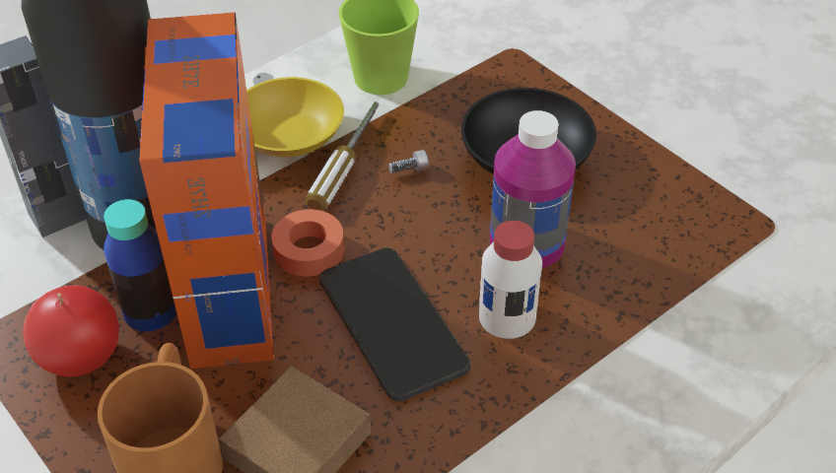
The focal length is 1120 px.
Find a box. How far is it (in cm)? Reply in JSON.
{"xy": [206, 187], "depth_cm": 73.7}
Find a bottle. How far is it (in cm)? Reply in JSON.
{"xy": [534, 183], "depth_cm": 87.4}
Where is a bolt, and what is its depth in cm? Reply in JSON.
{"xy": [412, 163], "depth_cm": 101.5}
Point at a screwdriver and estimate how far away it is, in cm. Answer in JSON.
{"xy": [336, 168], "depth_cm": 99.8}
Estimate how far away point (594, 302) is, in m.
0.917
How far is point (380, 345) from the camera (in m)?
0.876
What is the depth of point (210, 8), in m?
2.809
